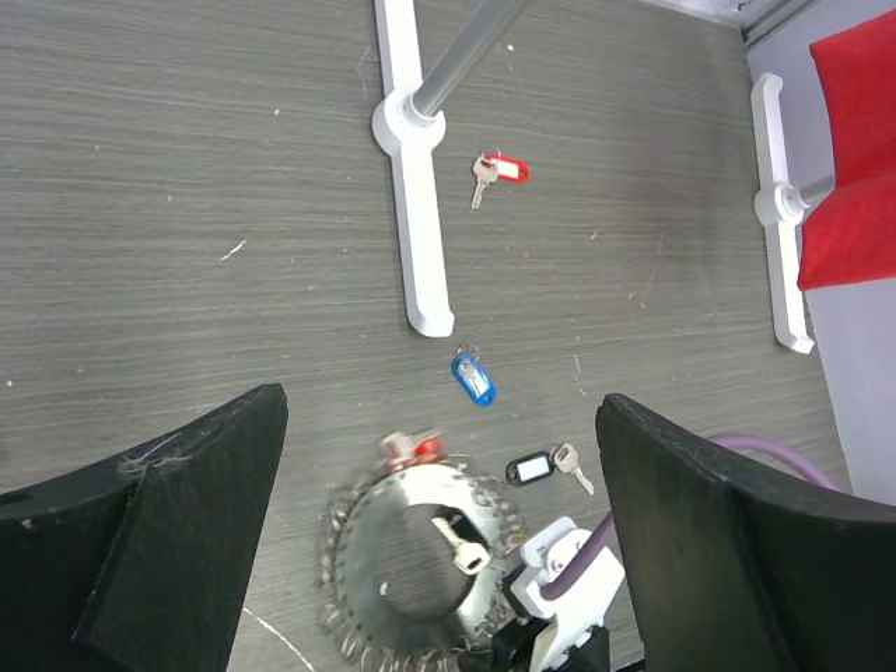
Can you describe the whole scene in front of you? I'm looking down at a grey wood-look surface with several keys on colored tags scattered over it, between two dark gripper fingers. Near the bottom is a round, silvery ring with small shiny pieces around its edge, next to a white and black device with a purple cable. White feet with metal poles stand toward the top and right, and red fabric hangs at the upper right.
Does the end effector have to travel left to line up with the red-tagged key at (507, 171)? no
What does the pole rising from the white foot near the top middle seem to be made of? Shiny silver metal
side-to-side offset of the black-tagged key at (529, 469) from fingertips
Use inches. right 2.8 inches
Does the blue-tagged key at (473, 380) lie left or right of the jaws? right
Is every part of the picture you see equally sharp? No, the ring-shaped object near the bottom and the things around it look blurry, while much of the floor is clearer.
